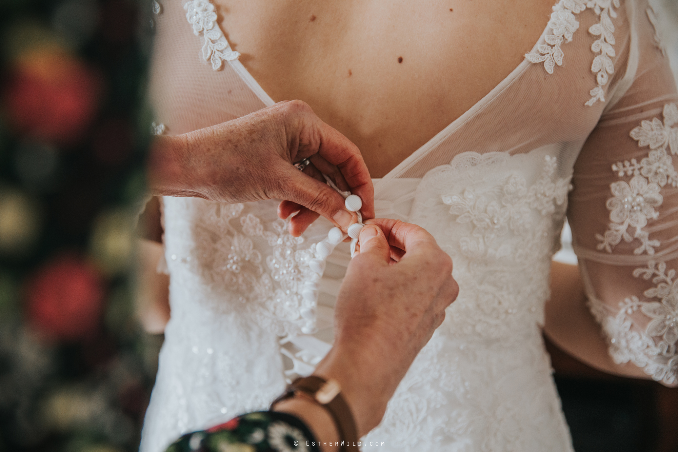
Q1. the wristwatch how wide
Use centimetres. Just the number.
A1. 6.0

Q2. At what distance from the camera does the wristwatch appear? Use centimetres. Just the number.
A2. 36.6

